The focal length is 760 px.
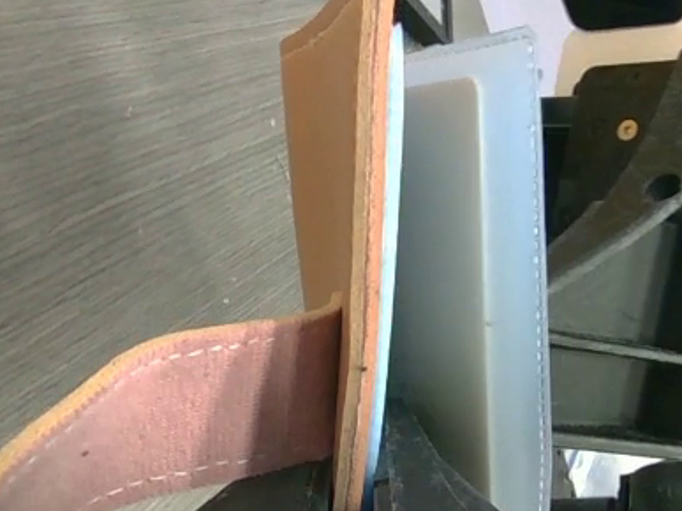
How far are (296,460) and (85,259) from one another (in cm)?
19.5

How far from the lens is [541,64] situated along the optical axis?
2.289 ft

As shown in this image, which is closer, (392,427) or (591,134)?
(392,427)

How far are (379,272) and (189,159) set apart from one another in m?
0.24

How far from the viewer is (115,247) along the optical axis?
0.28m

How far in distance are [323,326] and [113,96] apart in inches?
9.03

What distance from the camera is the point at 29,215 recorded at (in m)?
0.26

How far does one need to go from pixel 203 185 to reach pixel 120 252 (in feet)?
0.20

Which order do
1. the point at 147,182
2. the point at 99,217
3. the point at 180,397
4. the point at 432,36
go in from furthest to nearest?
the point at 432,36
the point at 147,182
the point at 99,217
the point at 180,397

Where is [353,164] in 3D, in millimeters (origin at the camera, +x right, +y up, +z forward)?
(2, 13, 109)

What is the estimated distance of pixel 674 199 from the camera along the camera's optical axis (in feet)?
0.55

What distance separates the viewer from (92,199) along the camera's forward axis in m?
0.28

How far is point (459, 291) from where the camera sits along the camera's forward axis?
0.12 m

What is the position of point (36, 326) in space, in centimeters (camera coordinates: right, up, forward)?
(-10.0, -2.4, 25.0)

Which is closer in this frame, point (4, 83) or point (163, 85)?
point (4, 83)

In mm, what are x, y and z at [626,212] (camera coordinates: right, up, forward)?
(65, 10, 171)

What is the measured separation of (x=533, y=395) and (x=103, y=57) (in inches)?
9.52

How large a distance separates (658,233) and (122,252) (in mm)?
190

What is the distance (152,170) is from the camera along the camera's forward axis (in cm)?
31.0

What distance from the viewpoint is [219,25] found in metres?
0.37

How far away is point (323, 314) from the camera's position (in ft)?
0.33

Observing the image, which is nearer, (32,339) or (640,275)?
(640,275)

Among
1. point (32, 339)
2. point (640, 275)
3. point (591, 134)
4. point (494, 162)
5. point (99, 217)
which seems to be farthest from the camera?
point (99, 217)
